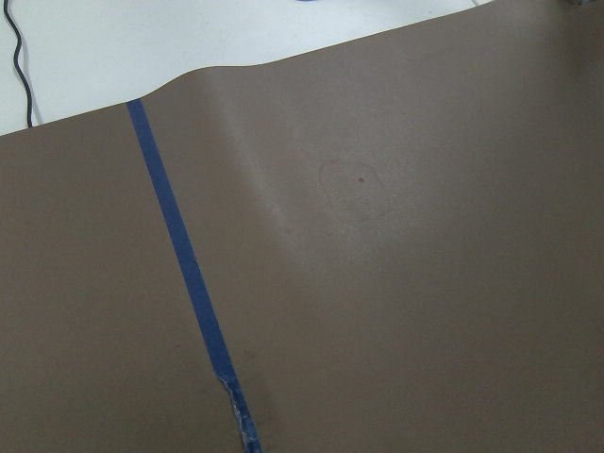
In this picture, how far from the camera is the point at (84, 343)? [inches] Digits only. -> 9.3
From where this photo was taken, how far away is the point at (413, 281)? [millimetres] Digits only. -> 260
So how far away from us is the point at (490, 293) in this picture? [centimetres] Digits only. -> 26.0
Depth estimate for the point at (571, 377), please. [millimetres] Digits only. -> 241
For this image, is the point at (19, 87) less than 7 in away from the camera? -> No.
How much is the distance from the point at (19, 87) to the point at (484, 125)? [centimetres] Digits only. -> 43.4
